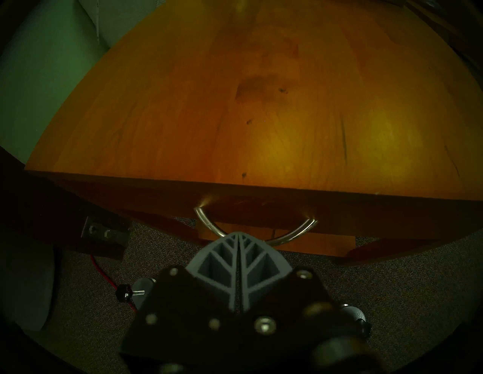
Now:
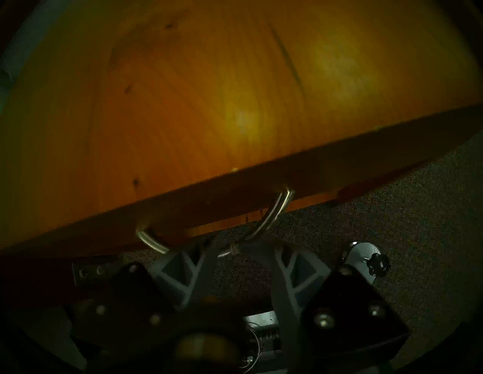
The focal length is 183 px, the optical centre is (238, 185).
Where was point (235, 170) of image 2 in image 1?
[299, 188]
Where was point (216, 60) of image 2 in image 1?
[306, 127]
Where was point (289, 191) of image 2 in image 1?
[314, 220]
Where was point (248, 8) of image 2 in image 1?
[333, 99]
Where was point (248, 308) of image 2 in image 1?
hidden
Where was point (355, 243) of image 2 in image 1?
[346, 305]
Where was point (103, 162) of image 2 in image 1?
[224, 156]
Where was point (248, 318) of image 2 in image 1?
hidden
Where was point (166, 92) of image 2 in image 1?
[272, 134]
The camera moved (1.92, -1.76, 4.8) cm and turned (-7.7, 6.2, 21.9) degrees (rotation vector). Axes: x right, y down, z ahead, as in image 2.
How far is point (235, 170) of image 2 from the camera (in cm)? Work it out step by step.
Same point in image 1: (299, 188)
Lens distortion: small
With the camera's turn undone = (299, 188) rotated by (7.7, -6.2, -21.9) degrees = (271, 145)
Parallax in x = 271 − 235 = 36 px
Pixels from centre = 271 − 238 = 33 px
Depth = (focal length × move right − pixels from centre × move ahead) ÷ parallax = (183 × 1.92 − 33 × 4.8) ÷ 36 = (351.36 − 158.4) ÷ 36 = 192.96 ÷ 36 = 5.4 cm
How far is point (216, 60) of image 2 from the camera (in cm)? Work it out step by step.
Same point in image 1: (306, 127)
Lens distortion: too large to triangulate
Depth by eye ≈ 6.2 cm
